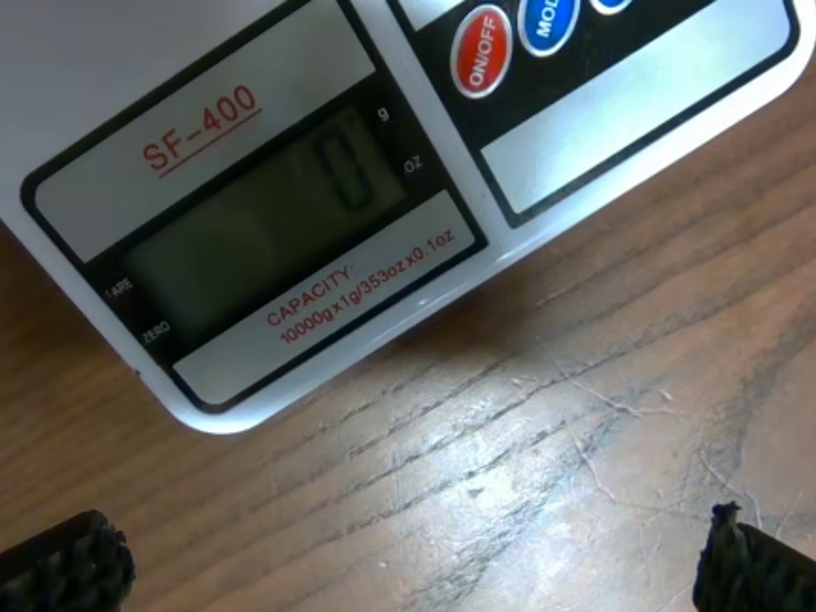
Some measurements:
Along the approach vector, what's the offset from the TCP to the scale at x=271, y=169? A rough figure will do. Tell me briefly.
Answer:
Approx. 4 centimeters.
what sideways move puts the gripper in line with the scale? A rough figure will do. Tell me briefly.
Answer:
Looks like 3 centimeters left.
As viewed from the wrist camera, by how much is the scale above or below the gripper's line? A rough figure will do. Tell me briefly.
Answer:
Jog 5 centimeters up.
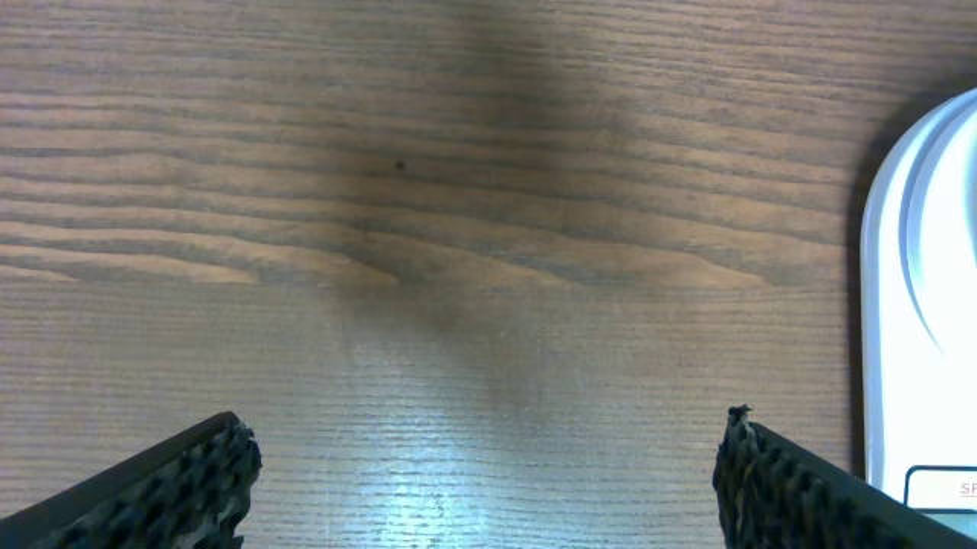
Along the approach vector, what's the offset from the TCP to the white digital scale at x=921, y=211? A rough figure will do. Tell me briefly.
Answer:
Approx. 11 centimeters.
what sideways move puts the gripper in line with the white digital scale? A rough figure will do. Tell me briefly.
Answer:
Looks like 17 centimeters right.
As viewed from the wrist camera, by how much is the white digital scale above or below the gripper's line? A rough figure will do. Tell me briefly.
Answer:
Jog 1 centimeter up.
